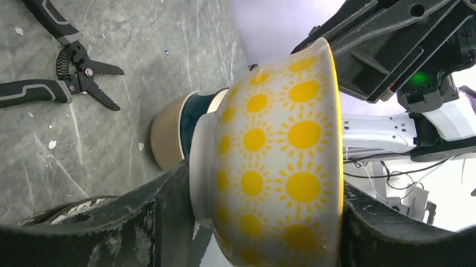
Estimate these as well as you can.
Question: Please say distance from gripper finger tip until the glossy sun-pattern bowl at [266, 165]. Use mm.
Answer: 52 mm

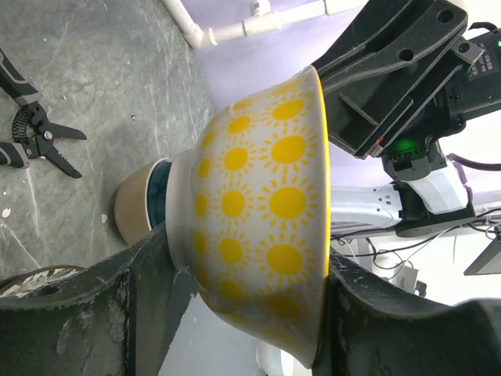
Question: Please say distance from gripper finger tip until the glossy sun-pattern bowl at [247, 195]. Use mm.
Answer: 50 mm

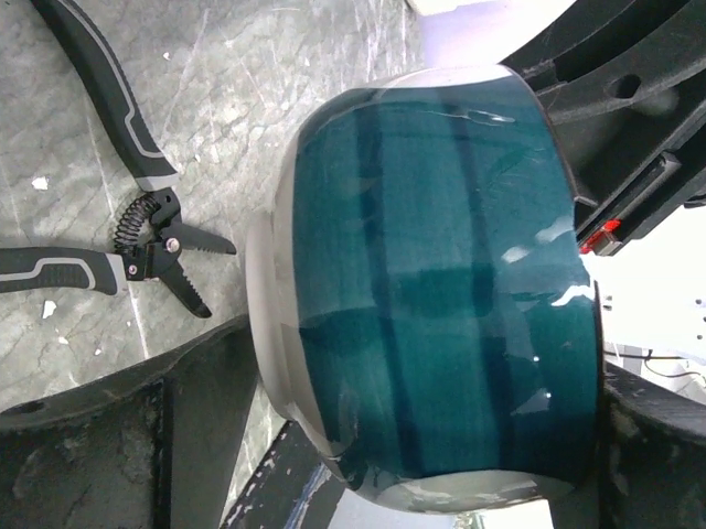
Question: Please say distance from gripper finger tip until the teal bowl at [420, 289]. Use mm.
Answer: 71 mm

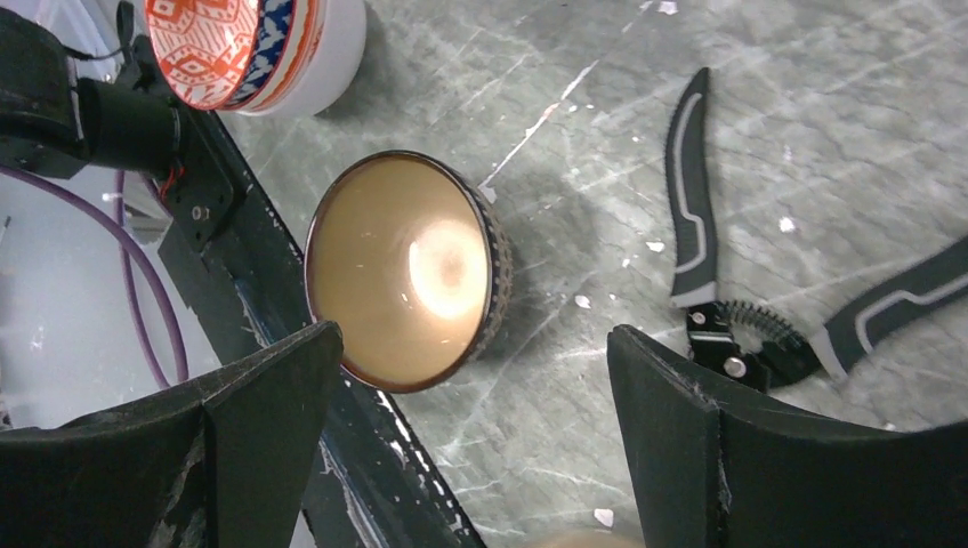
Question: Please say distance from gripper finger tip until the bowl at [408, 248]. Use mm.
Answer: 144 mm

